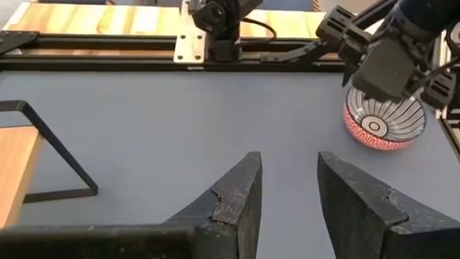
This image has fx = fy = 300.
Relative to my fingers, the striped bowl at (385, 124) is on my right.
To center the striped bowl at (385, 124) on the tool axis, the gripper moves 17.6 cm to the right and 11.8 cm down.
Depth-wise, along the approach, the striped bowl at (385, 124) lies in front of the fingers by 33.0 cm.
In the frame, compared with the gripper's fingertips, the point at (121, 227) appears lower.
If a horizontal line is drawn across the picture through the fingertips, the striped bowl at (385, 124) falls above it.
